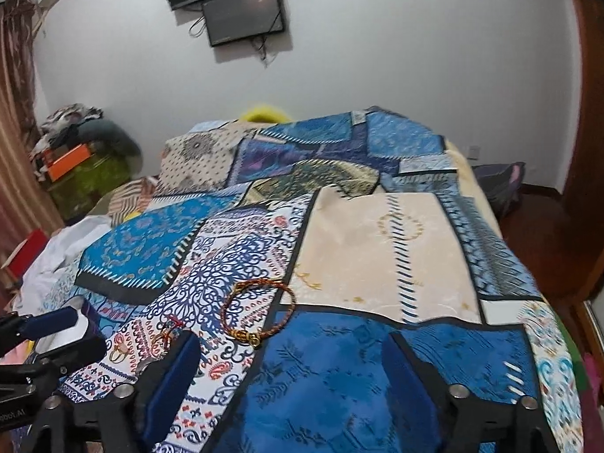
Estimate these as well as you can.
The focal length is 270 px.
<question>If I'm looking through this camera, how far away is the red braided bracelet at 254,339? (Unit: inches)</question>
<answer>about 7.1 inches</answer>
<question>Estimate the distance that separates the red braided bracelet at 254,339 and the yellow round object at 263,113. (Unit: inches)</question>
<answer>about 56.7 inches</answer>
